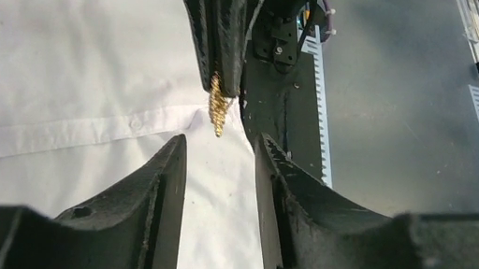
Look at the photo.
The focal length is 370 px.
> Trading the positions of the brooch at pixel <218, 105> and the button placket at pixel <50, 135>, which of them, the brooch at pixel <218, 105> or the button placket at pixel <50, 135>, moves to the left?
The brooch.
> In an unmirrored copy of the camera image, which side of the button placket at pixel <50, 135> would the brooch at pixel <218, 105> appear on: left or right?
Right.
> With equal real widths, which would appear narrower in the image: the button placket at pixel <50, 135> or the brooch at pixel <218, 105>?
The button placket.
